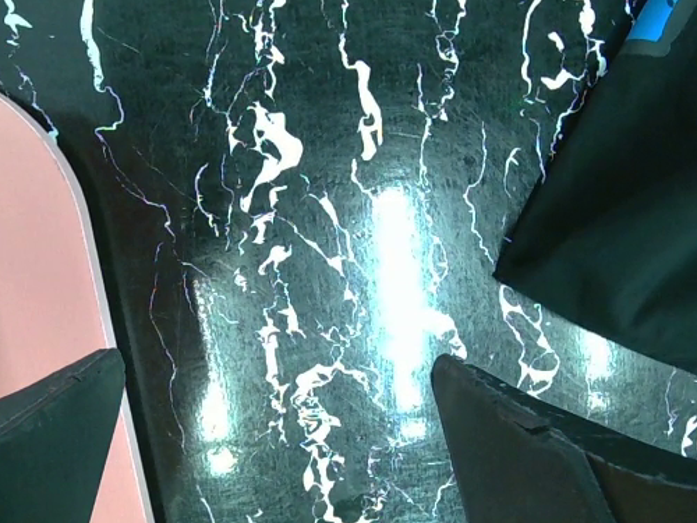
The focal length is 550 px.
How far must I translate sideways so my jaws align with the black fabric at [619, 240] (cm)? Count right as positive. 19.7
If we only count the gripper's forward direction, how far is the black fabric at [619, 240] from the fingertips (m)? 0.149
